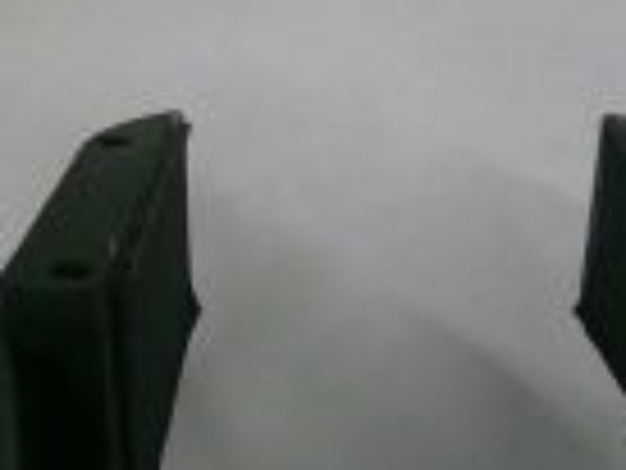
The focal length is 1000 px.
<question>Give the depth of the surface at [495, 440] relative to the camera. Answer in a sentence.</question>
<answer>The scene depth at the surface at [495, 440] is 11cm.</answer>
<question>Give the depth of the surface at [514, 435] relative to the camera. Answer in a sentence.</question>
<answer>The scene depth at the surface at [514, 435] is 12cm.</answer>
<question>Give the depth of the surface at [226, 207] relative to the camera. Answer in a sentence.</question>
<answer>The scene depth at the surface at [226, 207] is 13cm.</answer>
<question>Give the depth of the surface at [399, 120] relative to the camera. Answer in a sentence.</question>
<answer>The scene depth at the surface at [399, 120] is 14cm.</answer>
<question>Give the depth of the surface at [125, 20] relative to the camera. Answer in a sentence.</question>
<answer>The scene depth at the surface at [125, 20] is 14cm.</answer>
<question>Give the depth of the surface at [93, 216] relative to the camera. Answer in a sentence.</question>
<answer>The scene depth at the surface at [93, 216] is 8cm.</answer>
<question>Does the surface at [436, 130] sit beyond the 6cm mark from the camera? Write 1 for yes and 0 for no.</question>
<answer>1</answer>
